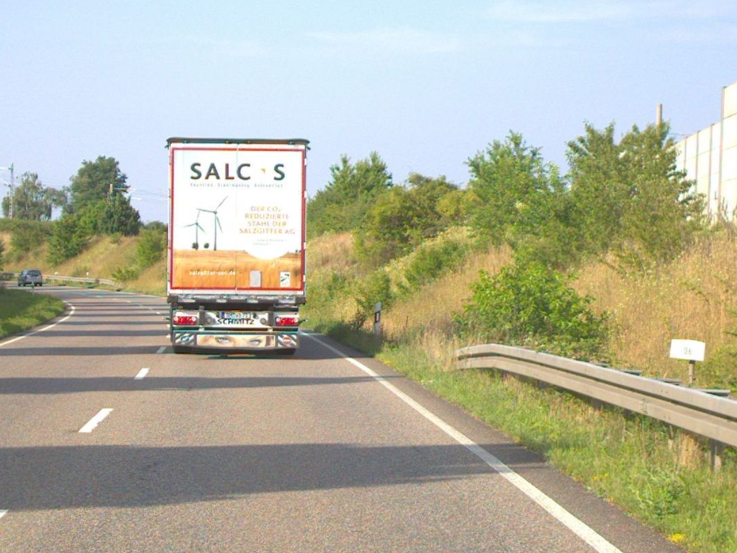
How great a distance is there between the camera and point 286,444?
20653mm

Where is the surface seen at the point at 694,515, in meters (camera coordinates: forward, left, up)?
(14.19, -1.97, -1.44)

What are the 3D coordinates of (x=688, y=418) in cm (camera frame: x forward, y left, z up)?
(1779, -243, -106)

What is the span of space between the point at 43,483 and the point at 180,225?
25.3m

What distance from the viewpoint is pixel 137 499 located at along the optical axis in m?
15.6

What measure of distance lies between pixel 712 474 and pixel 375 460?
3.90 metres

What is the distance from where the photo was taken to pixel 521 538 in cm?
1350

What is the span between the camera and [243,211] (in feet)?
138

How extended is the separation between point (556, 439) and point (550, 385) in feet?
23.6

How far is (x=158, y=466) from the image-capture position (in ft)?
60.3

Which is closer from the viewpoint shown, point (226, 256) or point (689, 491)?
point (689, 491)

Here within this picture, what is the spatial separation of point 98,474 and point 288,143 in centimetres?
2490

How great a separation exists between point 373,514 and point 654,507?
5.85 ft

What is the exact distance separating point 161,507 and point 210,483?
1683 mm

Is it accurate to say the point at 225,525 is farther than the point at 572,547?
Yes

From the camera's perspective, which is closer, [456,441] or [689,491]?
[689,491]

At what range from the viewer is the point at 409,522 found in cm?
1441

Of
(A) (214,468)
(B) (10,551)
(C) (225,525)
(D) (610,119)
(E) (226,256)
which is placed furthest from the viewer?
(D) (610,119)

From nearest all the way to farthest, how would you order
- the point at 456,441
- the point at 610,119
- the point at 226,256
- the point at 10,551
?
the point at 10,551
the point at 456,441
the point at 226,256
the point at 610,119

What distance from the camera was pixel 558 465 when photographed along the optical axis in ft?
61.6

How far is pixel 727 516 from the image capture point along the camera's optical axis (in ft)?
45.1

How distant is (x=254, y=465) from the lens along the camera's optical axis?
60.9 ft

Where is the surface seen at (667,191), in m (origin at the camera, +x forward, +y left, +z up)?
(46.74, -5.93, 1.67)
